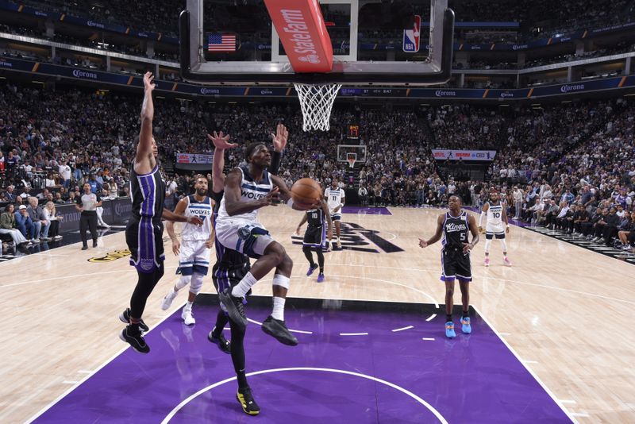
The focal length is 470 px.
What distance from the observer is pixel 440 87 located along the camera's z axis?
34.0 meters

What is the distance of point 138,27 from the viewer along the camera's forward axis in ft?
114

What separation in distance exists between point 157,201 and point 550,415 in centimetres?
377

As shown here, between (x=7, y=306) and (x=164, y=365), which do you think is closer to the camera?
(x=164, y=365)

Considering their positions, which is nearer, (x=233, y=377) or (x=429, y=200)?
(x=233, y=377)

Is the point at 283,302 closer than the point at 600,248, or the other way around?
the point at 283,302

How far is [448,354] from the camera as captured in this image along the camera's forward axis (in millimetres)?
5277

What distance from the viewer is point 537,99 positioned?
109 ft

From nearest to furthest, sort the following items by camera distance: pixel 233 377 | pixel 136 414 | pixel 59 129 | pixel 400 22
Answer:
1. pixel 136 414
2. pixel 233 377
3. pixel 400 22
4. pixel 59 129

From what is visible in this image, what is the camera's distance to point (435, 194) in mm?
27312

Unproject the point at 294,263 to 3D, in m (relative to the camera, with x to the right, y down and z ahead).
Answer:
(-0.53, 1.16, 10.67)

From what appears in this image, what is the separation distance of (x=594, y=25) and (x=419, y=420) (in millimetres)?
35717

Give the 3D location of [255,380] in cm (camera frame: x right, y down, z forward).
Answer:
(-59, 161, 448)

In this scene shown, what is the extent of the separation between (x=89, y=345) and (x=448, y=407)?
394cm

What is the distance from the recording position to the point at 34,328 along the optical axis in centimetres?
589

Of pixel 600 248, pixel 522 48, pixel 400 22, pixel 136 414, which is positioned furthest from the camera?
pixel 522 48

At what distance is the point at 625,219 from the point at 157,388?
46.1ft

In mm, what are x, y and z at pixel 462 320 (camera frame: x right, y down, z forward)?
(1876, 1403, 6082)

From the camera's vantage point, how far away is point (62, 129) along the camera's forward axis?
26.6 meters

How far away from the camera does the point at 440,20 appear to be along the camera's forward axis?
7625mm

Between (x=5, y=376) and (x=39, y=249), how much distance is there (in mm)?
7924

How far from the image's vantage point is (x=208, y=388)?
4.29m

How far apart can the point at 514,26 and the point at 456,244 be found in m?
35.1
